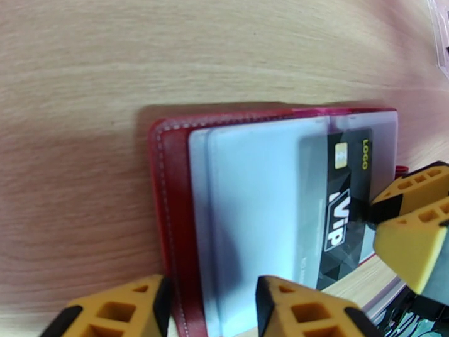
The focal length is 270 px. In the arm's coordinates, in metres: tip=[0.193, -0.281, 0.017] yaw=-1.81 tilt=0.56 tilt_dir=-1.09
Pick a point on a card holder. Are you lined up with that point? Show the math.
Card holder: at (168, 134)
Going straight down, the gripper lands at: (211, 283)
Offset right in the image ≈ -0.015 m
Offset up in the image ≈ 0.056 m
Image right, in the arm's axes = (cos(yaw), sin(yaw)) = (cos(-1.81), sin(-1.81)) = (-0.237, -0.972)
Image up, in the arm's axes = (-sin(yaw), cos(yaw)) = (0.972, -0.237)
Move = offset right × image right + offset up × image up = -0.015 × (-0.237, -0.972) + 0.056 × (0.972, -0.237) = (0.058, 0.001) m
New position = tip + move = (0.193, -0.281) + (0.058, 0.001) = (0.251, -0.280) m
Length of the move = √(0.058² + 0.001²) = 0.058 m
Lined up (within 0.02 m)? 0.058 ≥ 0.02, so no
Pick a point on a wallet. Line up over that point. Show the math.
Wallet: at (249, 182)
Going straight down, the gripper lands at: (211, 283)
Offset right in the image ≈ 0.013 m
Offset up in the image ≈ 0.039 m
Image right, in the arm's axes = (cos(yaw), sin(yaw)) = (cos(-1.81), sin(-1.81)) = (-0.237, -0.972)
Image up, in the arm's axes = (-sin(yaw), cos(yaw)) = (0.972, -0.237)
Move = offset right × image right + offset up × image up = 0.013 × (-0.237, -0.972) + 0.039 × (0.972, -0.237) = (0.035, -0.022) m
New position = tip + move = (0.193, -0.281) + (0.035, -0.022) = (0.228, -0.303) m
Length of the move = √(0.035² + (-0.022)²) = 0.041 m
Lined up before the move (within 0.02 m)? 0.041 ≥ 0.02, so no
